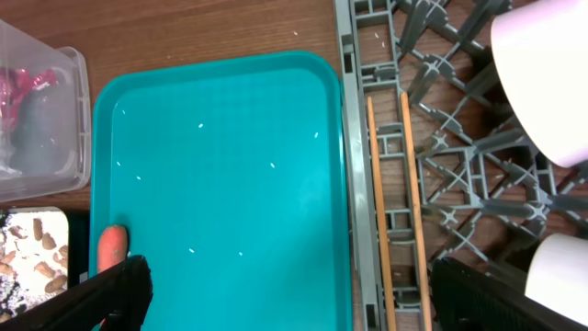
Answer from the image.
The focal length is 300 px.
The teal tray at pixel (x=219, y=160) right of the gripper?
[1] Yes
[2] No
2
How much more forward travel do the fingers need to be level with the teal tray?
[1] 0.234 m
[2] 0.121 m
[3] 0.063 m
1
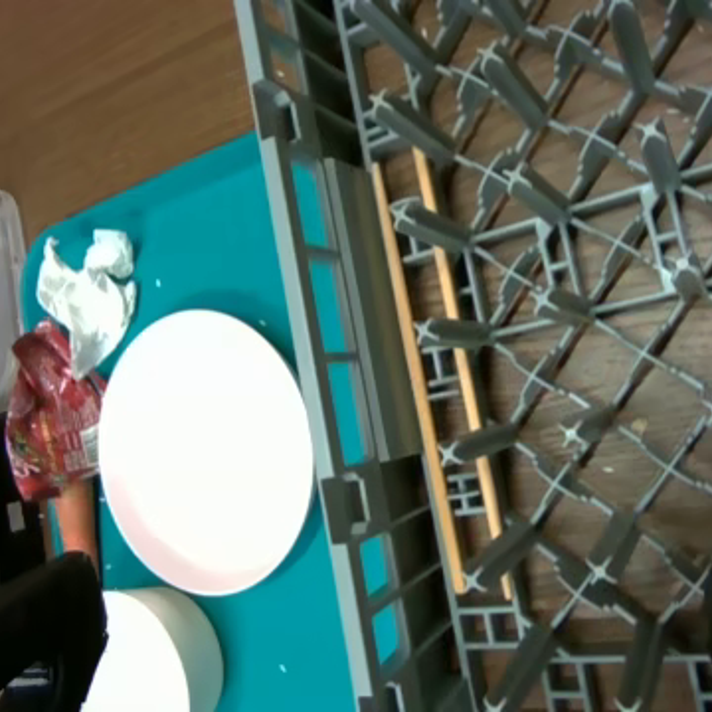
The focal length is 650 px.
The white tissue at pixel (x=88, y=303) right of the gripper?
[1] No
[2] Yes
1
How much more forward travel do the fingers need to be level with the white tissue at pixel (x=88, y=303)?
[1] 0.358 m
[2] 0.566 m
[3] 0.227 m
1
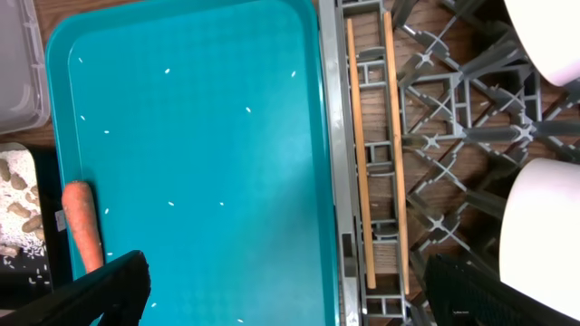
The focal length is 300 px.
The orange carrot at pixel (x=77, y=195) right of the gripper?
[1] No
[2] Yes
1
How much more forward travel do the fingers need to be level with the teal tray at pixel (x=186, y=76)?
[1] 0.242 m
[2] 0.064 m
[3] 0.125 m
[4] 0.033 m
1
